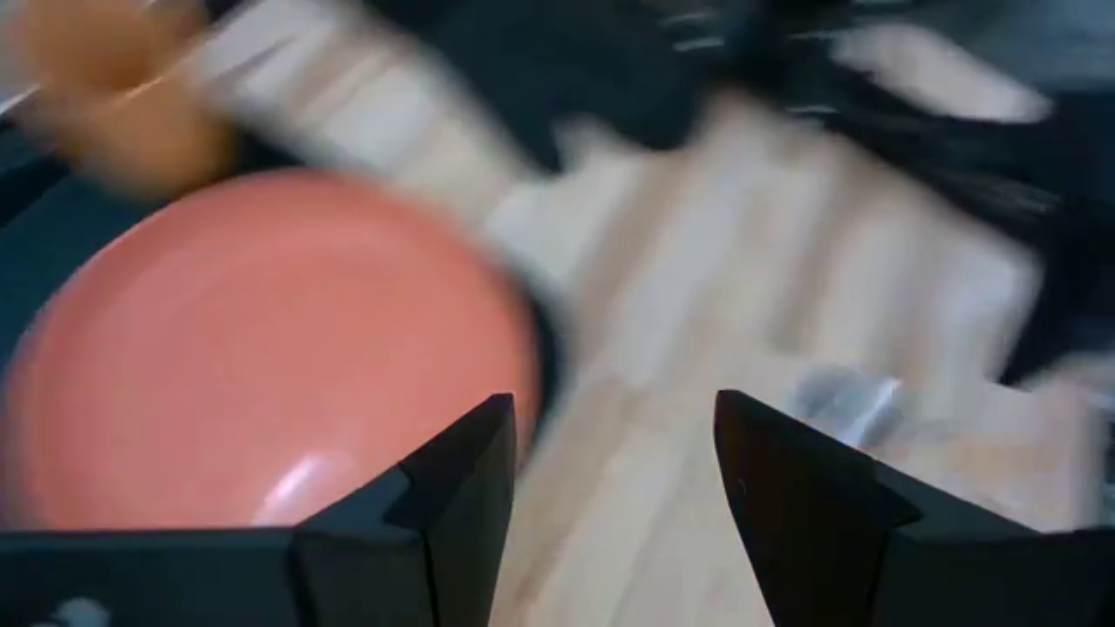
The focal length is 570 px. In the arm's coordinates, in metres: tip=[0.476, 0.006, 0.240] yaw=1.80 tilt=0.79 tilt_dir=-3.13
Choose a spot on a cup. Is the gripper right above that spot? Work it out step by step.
Cup: at (117, 112)
Going straight down, the gripper lands at: (492, 517)
Gap right in the image ≈ -0.202 m
Gap up in the image ≈ 0.178 m
Image right, in the arm's axes = (cos(yaw), sin(yaw)) = (cos(1.80), sin(1.80)) = (-0.227, 0.974)
Image up, in the arm's axes = (-sin(yaw), cos(yaw)) = (-0.974, -0.227)
Move = gap right · image right + gap up · image up = -0.202 · (-0.227, 0.974) + 0.178 · (-0.974, -0.227) = (-0.128, -0.237) m
New position = tip + move = (0.476, 0.006) + (-0.128, -0.237) = (0.348, -0.231) m
Distance to move = √((-0.128)² + (-0.237)²) = 0.269 m
Lined up (within 0.02 m)? 0.269 ≥ 0.02, so no
